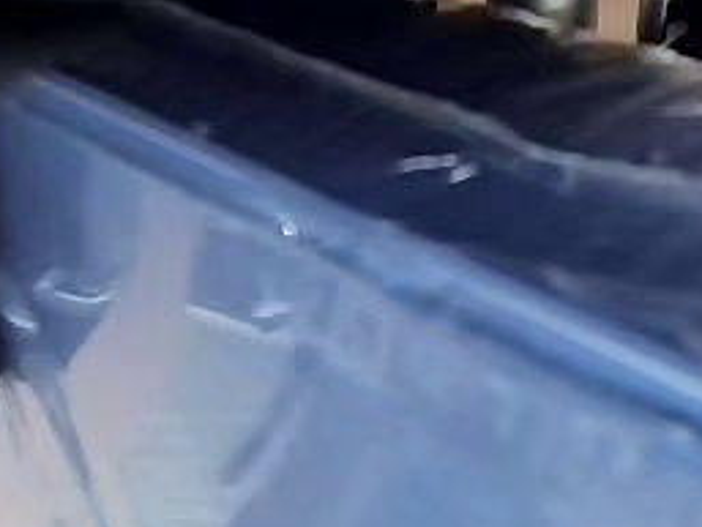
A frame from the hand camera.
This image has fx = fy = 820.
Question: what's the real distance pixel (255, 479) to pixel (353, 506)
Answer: Close to 1.2 centimeters.

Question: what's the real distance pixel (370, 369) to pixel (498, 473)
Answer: Close to 1.3 centimeters.

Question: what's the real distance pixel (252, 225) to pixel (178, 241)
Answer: Close to 1.0 centimeters.

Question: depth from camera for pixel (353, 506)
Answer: 7.4 centimeters or so.

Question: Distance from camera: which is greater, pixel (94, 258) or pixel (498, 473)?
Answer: My answer is pixel (94, 258).

